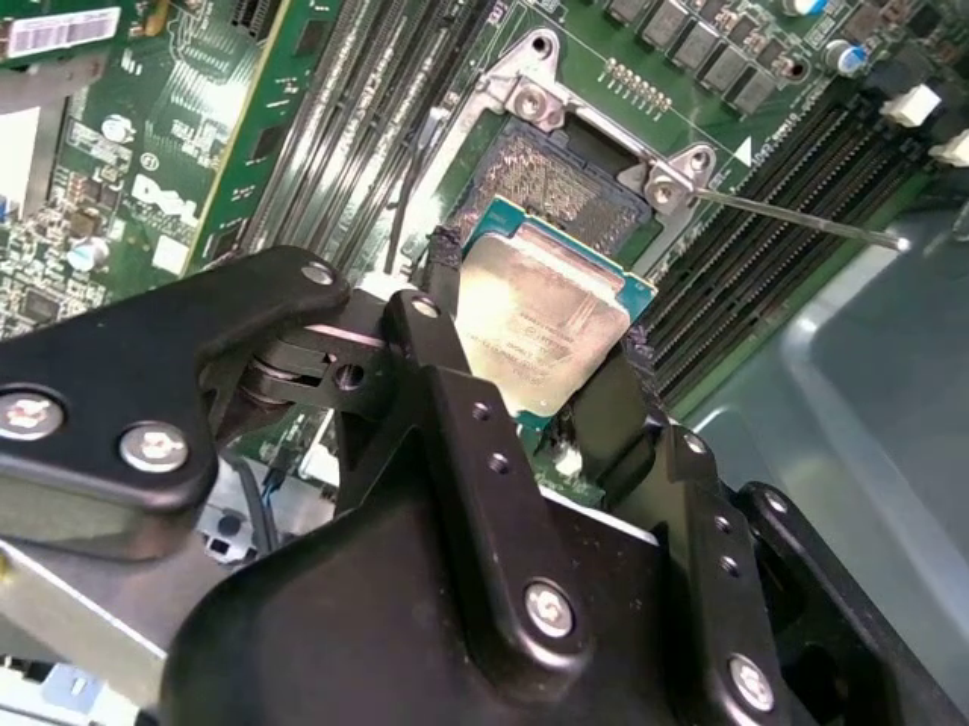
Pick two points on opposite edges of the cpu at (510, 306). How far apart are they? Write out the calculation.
Physical size ≈ 4.1 cm
Opposite edges: (460, 275), (601, 362)
Size in the image = sqrt((601 - 460)^2 + (362 - 275)^2) = 166 px
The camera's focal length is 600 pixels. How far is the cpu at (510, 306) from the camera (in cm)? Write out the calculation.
Depth = focal length * physical size / size in the image = 600 * 4.1 / 166 = 14.8 cm
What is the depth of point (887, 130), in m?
0.16
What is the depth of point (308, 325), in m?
0.10
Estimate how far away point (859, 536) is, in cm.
14.9
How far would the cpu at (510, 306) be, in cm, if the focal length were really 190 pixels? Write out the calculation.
Depth = focal length * physical size / size in the image = 190 * 4.1 / 166 = 4.7 cm
